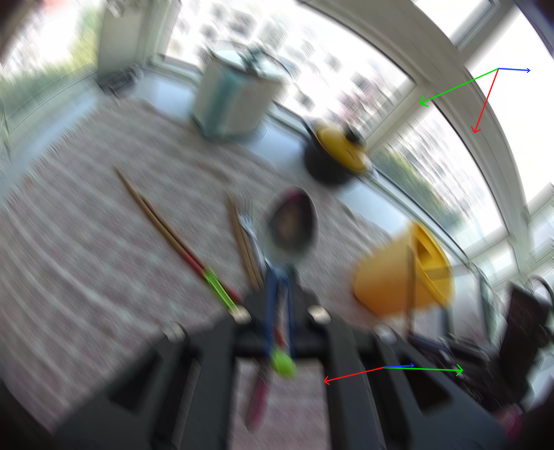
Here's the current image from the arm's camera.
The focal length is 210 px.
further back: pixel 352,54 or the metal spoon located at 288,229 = pixel 352,54
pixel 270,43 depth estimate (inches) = 15.2
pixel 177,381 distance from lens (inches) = 1.9
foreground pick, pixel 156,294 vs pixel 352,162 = pixel 156,294
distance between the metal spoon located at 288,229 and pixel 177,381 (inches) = 4.0
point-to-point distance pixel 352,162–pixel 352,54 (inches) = 10.7
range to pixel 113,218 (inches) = 8.6
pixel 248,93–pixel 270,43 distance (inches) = 9.1
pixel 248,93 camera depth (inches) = 12.2
